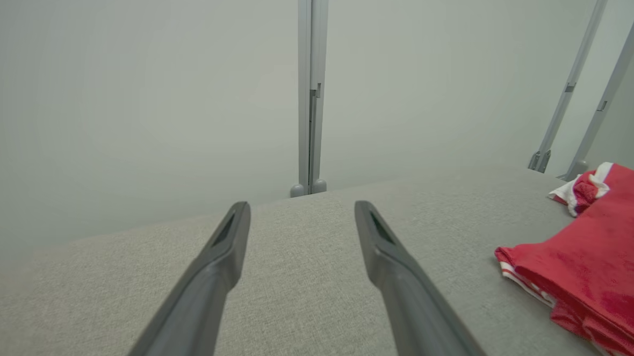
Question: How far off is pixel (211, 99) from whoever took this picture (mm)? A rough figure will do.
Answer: 573 mm

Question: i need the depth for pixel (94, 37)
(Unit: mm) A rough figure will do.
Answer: 455 mm

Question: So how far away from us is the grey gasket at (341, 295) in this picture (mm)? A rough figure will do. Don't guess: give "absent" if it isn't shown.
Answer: absent

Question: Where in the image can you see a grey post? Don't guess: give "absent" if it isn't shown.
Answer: (311, 87)

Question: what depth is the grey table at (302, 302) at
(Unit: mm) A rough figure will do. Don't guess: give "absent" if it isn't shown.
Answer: 234 mm

